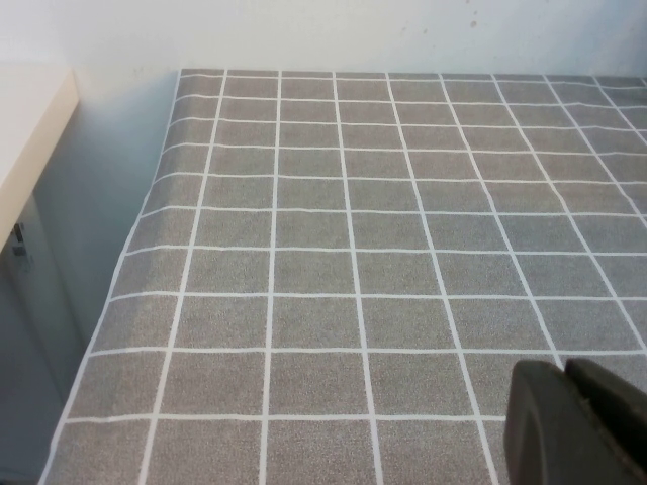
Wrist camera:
Operator: How far off is the point at (278, 266) from the point at (71, 114) (cm)? Say it as you would aloud.
Robot: Thirty-three centimetres.
Operator: hey which is further back, the point at (278, 266) or the point at (599, 393)
Robot: The point at (278, 266).
Operator: How much distance separates the camera from the point at (64, 201) (cm)? Say it as you would aloud.
Robot: Sixty-five centimetres.
Operator: Range to the point at (71, 114) (cm)? Say it as you would aloud.
Robot: Fifty-eight centimetres.
Operator: Tell me: the point at (194, 88) or the point at (528, 268), which is nearer the camera?
Robot: The point at (528, 268).
Operator: At what distance from the camera does the point at (623, 344) appear (cm)? Say it as you would aloud.
Robot: Thirty-three centimetres.
